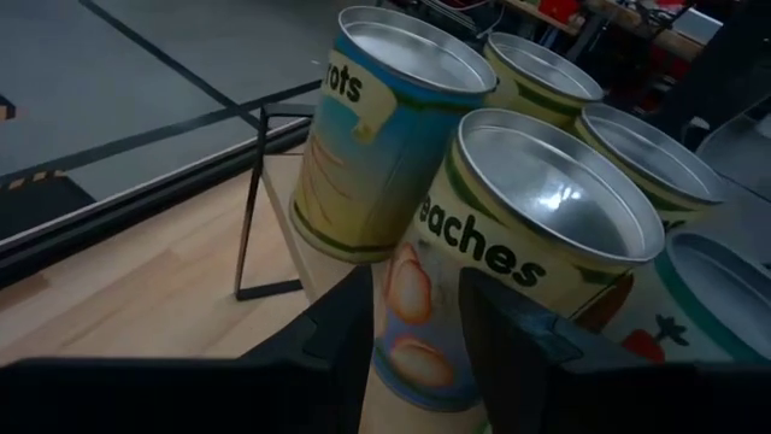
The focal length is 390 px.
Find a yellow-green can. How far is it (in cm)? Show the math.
Location: (681, 185)
Edge pixels: (599, 104), (702, 214)
Size in the image = sqrt((702 - 599)^2 + (214 - 104)^2) = 151 px
True size: about 6.4 cm
Depth = focal length * true size / size in the image = 390 * 6.4 / 151 = 16.5 cm
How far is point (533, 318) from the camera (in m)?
0.074
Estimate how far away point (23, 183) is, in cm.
127.2
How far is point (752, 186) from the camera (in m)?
3.285
